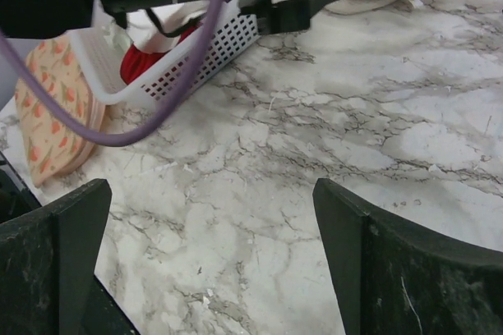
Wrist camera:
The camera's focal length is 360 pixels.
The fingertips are 23.6 cm off the work surface.
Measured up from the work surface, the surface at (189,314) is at 0.0 cm.
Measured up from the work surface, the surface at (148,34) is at 8.6 cm.
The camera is 36.0 cm above the work surface.
